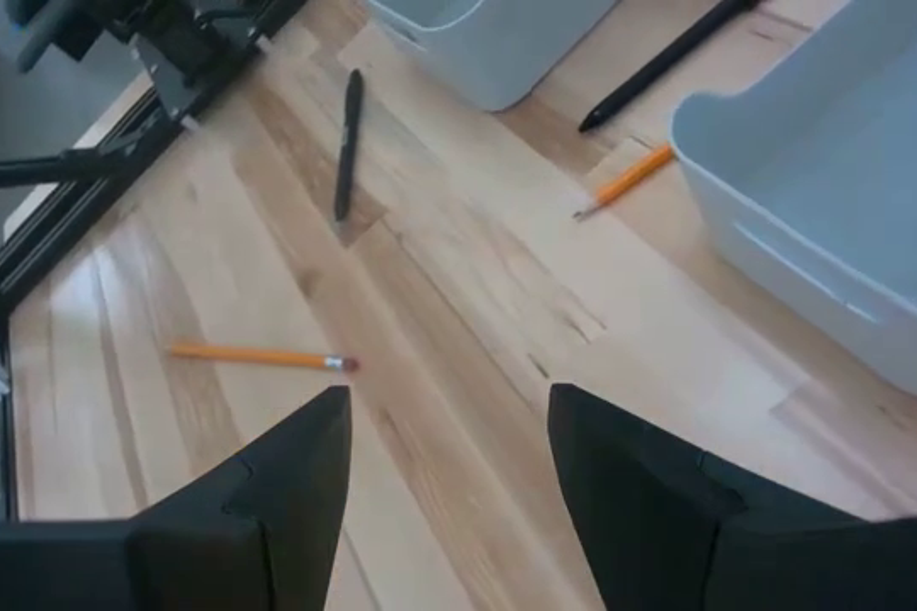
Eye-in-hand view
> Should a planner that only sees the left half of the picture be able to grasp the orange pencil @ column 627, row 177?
no
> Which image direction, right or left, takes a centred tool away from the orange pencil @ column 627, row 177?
left
